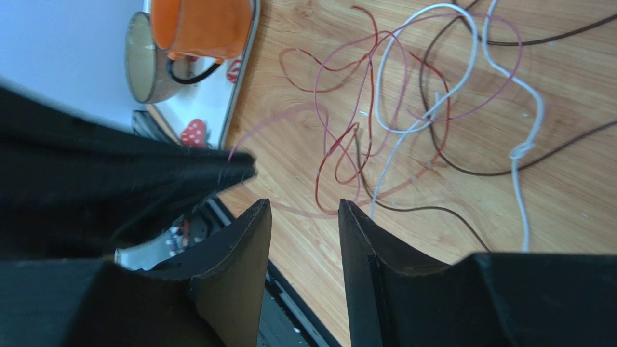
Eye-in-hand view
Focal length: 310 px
Suppose the picture were reflected as in a mirror. Where would the gripper sit relative to the orange mug, right or left? Answer: left
Shifting the gripper to the camera's right: is that moving closer to the orange mug? Answer: no
